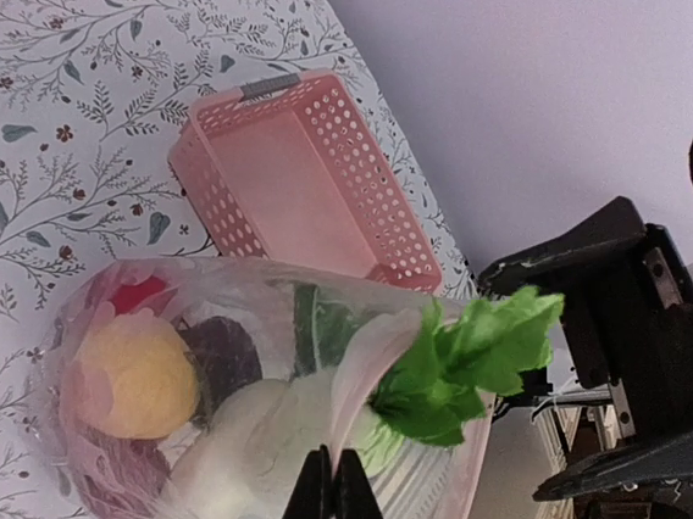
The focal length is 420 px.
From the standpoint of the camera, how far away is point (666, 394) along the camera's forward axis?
0.139 meters

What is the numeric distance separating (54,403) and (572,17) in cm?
75.1

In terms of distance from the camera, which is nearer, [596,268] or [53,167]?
[596,268]

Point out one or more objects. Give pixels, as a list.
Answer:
- pinkish zipper (358, 388)

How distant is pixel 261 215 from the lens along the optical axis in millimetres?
432

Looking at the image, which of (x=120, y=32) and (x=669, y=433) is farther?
(x=120, y=32)

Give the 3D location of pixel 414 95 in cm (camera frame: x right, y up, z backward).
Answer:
(11.9, 28.3, -67.7)

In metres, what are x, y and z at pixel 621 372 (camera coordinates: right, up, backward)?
(0.132, -0.054, -0.165)

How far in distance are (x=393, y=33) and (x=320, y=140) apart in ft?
0.990

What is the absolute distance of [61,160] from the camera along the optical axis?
296 mm

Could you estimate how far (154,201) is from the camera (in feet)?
1.159

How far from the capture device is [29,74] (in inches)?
11.02

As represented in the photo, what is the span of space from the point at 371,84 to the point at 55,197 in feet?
1.671

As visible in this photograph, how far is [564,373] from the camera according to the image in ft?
1.634

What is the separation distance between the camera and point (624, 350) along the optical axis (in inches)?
6.53

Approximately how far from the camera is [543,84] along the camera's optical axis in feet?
1.801

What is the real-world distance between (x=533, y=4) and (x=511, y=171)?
27.6 cm

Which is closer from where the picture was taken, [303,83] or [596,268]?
[596,268]
